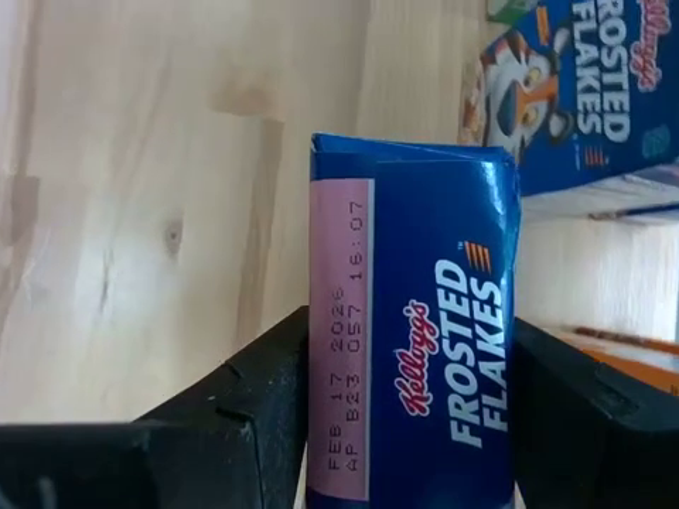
Input: Tell me the along-axis distance from the gripper's tips to the blue cereal box at (640, 96). No need to be exact.
Output: ~31 millimeters
Input: Find how much the blue cereal box at (640, 96) is above or below the end effector axis, per the wrist camera. No need to be exact.
Output: up: 51 millimeters
Input: Sideways, where's the blue cereal box at (640, 96) compared to the fingertips? No need to be exact.
Output: right: 62 millimeters
